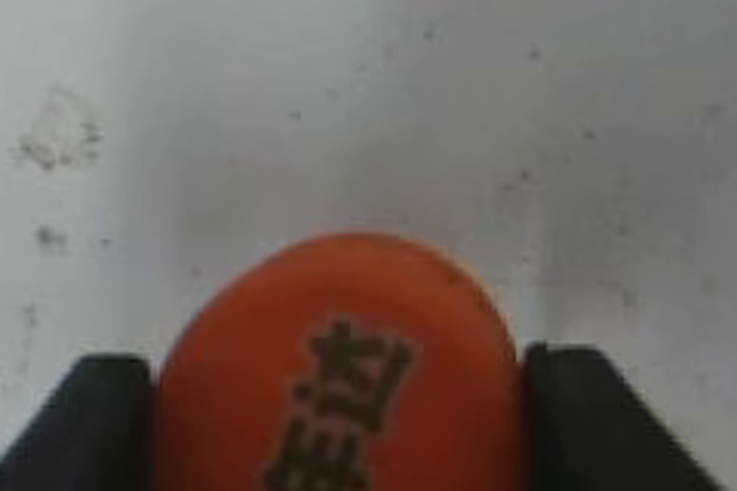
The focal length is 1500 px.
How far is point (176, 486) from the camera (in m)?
0.11
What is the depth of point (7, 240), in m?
0.14
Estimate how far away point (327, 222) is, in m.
0.14
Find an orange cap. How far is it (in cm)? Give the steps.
Position in the image: (339, 461)
Endpoints: (155, 444), (523, 444)
Span in pixels = 523 - 155 = 368 px
Actual span ≈ 2.7 cm
Depth = focal length × actual span / span in pixels = 1500 × 2.7 / 368 = 11.0 cm
